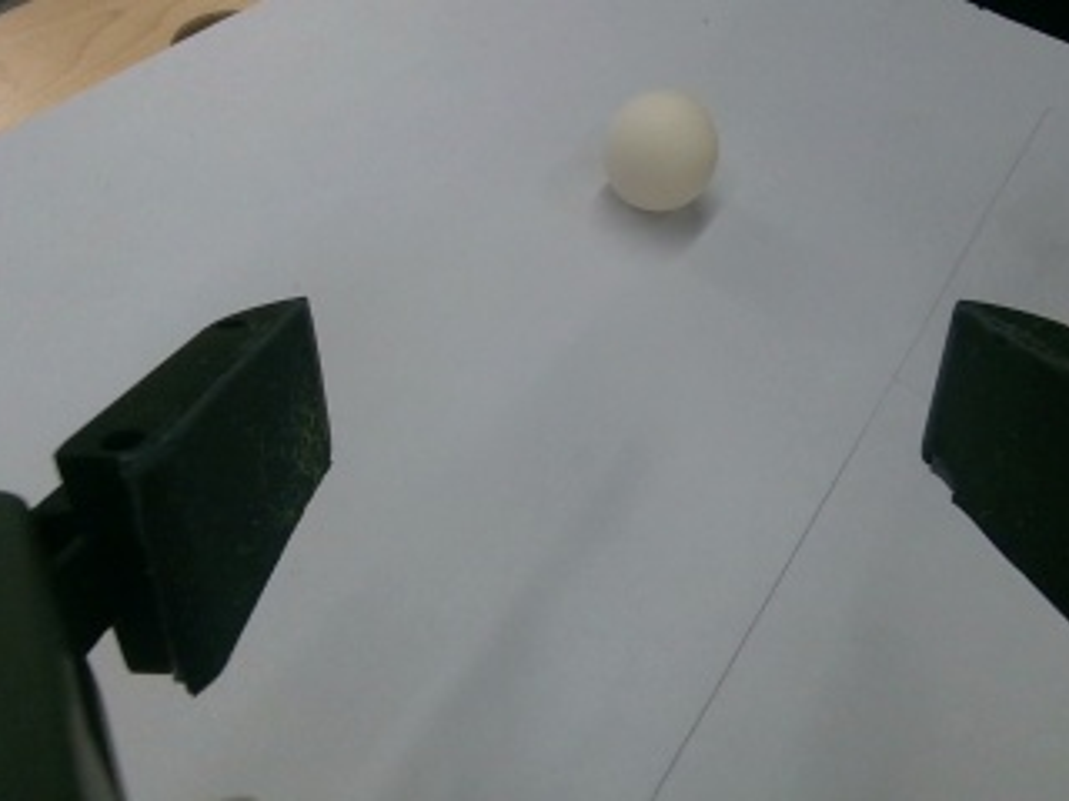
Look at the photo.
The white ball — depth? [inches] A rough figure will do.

9 inches.

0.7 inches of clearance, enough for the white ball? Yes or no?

No.

